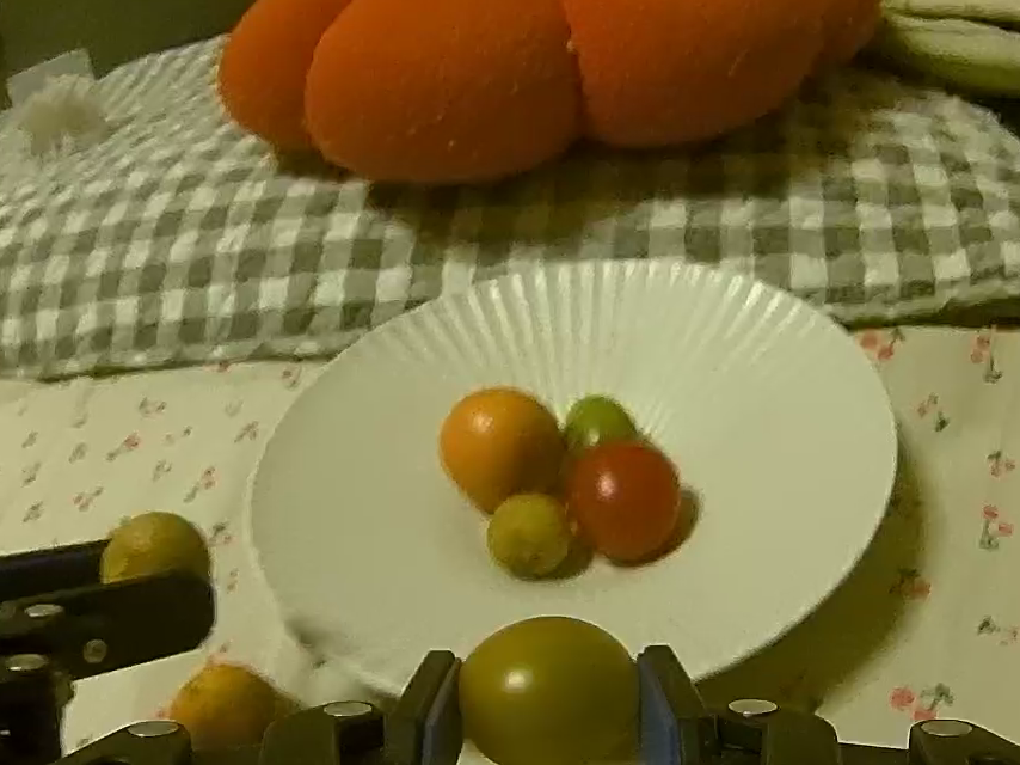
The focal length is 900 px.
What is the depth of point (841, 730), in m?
0.228
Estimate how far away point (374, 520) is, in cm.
29.6
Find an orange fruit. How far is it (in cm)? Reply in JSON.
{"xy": [497, 446], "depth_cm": 29.1}
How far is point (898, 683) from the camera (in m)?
0.236
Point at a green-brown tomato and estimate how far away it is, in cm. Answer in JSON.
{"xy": [548, 691], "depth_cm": 12.6}
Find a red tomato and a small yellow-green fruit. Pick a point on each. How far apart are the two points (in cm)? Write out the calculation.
Red tomato: at (624, 500), depth ≈ 27.3 cm
Small yellow-green fruit: at (530, 536), depth ≈ 27.6 cm
Offset across the image ≈ 3.1 cm
Depth offset = 27.6 - 27.3 = 0.3 cm
Distance = sqrt(offset across the image^2 + depth offset^2) = sqrt(3.1^2 + 0.3^2) = 3.1 cm
